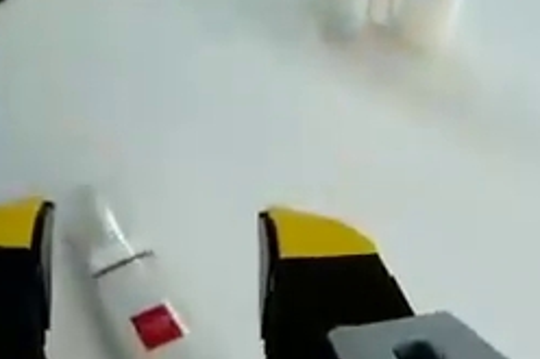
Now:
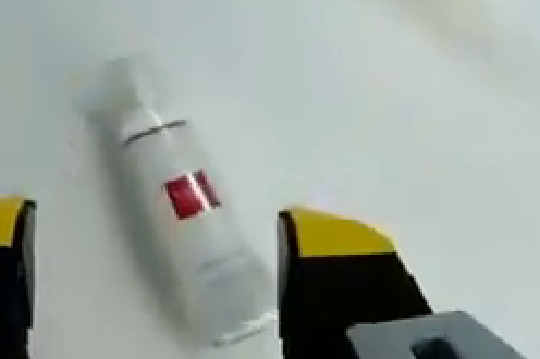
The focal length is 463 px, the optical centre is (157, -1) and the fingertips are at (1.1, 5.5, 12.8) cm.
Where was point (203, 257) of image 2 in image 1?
out of view
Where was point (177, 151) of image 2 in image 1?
[146, 279]
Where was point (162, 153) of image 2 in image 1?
[131, 283]
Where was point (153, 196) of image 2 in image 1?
[123, 329]
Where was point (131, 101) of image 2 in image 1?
[99, 232]
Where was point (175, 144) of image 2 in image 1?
[145, 272]
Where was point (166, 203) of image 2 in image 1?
[135, 337]
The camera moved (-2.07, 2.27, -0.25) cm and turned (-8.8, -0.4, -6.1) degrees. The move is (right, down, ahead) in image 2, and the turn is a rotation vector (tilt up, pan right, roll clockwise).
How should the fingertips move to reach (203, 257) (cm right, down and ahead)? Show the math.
Same point in image 1: out of view, so can't triangulate
Depth by eye ≈ 12.9 cm
Right of the camera ≈ 1.5 cm
Down from the camera ≈ 8.1 cm
From the fingertips = (right, down, depth) - fingertips = (1.5, 8.1, 12.9) - (1.1, 5.5, 12.8) = (0.4, 2.6, 0.1) cm
Would the fingertips close on that exact spot? no
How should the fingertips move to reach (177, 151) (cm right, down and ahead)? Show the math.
Same point in image 1: (146, 279)
Lens distortion: too large to triangulate
Depth by eye ≈ 15.6 cm
Right of the camera ≈ 0.7 cm
Down from the camera ≈ 5.3 cm
From the fingertips = (right, down, depth) - fingertips = (0.7, 5.3, 15.6) - (1.1, 5.5, 12.8) = (-0.4, -0.2, 2.8) cm
Would the fingertips close on that exact spot? no
